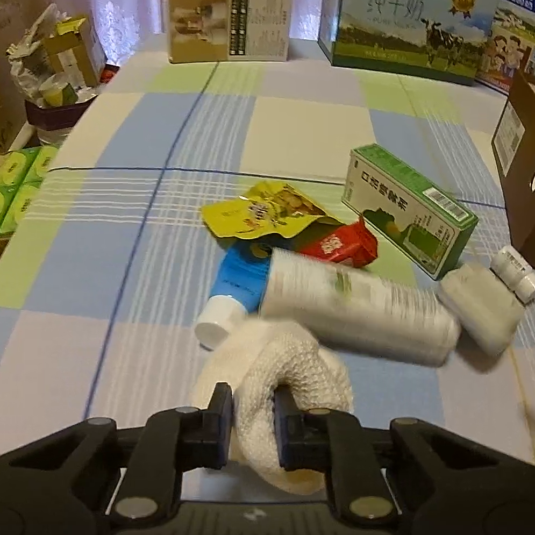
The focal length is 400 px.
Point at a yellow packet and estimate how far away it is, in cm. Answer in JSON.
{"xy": [270, 206], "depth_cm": 31.0}
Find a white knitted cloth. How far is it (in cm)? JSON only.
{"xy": [264, 355], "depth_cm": 14.8}
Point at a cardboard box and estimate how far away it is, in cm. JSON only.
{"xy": [219, 15], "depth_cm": 47.1}
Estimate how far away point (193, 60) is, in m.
0.526
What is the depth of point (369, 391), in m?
0.237
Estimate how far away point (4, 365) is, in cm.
23.0
